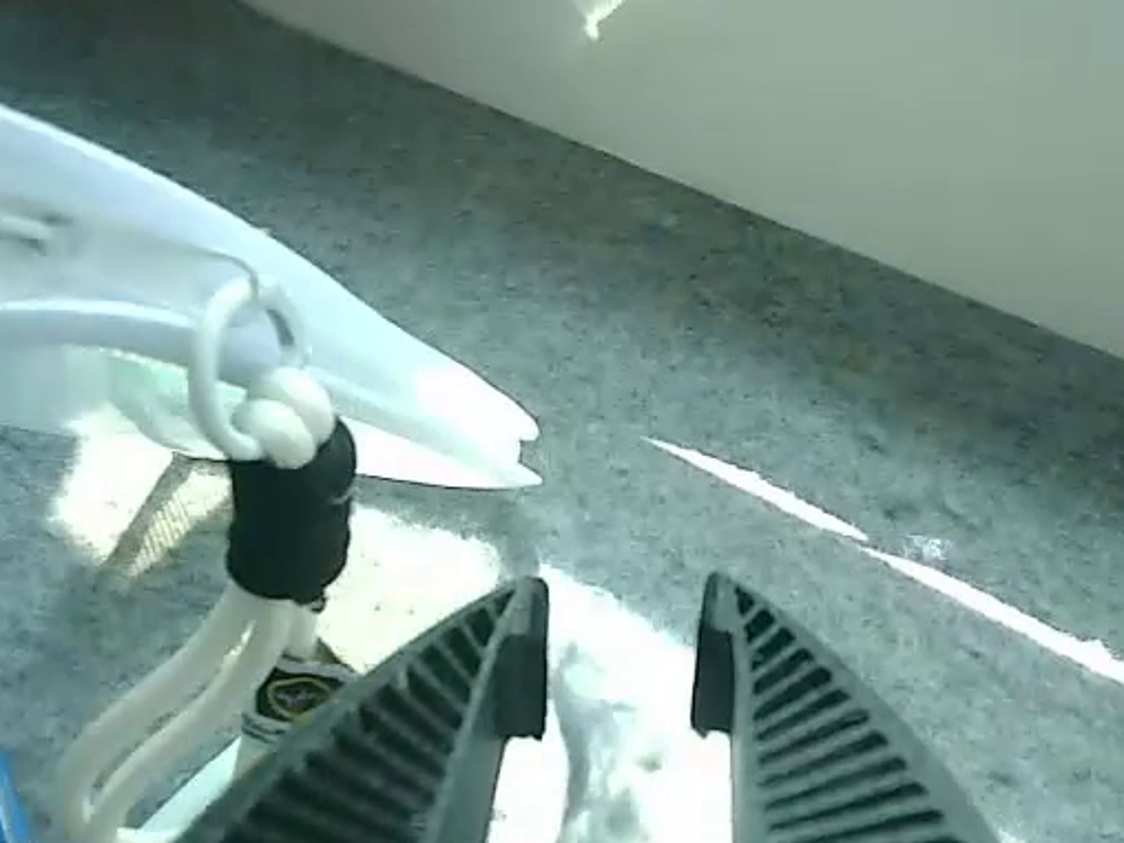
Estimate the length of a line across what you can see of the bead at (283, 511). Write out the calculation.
Physical size ≈ 1.5 cm
Endpoints: (234, 510), (351, 513)
Apparent size = √((351 − 234)² + (513 − 510)²) = 117 px
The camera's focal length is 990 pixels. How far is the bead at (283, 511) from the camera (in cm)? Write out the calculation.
Distance = focal length × physical size ÷ apparent size = 990 × 1.5 ÷ 117 = 12.7 cm
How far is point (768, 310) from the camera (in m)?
0.414
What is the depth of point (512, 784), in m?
0.251
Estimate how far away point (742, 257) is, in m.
0.444
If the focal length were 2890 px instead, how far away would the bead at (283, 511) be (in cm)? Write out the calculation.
Distance = focal length × physical size ÷ apparent size = 2890 × 1.5 ÷ 117 = 37.1 cm
